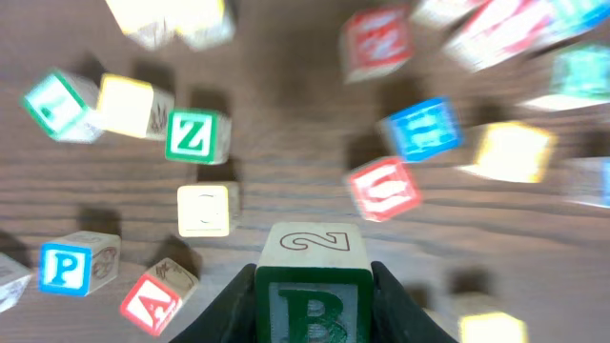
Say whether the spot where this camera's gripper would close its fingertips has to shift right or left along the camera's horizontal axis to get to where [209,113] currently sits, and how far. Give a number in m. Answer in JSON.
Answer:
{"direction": "left", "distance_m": 0.056}

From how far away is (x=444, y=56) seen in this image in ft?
0.678

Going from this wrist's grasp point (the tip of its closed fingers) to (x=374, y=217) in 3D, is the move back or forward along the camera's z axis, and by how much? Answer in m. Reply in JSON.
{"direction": "forward", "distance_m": 0.088}

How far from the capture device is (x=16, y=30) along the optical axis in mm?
210

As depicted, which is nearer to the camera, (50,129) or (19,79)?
(50,129)

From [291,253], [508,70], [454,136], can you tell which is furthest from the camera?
[508,70]

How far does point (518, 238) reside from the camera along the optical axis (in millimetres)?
212

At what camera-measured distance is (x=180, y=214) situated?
0.184 metres

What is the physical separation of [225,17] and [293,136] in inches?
3.28

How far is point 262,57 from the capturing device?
8.21 inches

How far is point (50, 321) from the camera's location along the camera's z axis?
220 mm

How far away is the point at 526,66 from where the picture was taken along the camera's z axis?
20.6cm

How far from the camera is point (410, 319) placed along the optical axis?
0.062 m

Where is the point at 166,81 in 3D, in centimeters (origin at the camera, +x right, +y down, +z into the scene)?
(-9.6, -6.2, 21.0)

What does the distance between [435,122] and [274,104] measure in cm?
10.3

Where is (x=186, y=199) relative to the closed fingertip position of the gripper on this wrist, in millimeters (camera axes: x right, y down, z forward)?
(-71, -17, 88)

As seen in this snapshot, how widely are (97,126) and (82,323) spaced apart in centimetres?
14.2

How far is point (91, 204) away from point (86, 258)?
0.045 metres

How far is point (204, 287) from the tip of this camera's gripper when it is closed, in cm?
14.9

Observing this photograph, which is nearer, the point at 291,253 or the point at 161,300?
the point at 291,253

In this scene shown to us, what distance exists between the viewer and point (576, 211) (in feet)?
0.692

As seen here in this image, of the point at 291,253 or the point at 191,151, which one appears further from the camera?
the point at 191,151

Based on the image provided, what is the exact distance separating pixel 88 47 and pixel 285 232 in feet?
0.684

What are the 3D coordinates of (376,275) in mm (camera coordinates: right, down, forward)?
(19, 28, 82)

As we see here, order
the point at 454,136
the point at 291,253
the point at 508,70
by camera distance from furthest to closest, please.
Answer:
the point at 508,70
the point at 454,136
the point at 291,253

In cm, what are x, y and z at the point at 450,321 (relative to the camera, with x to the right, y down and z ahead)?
(10.1, 10.5, 21.6)

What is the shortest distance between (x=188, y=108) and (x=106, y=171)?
7.3 cm
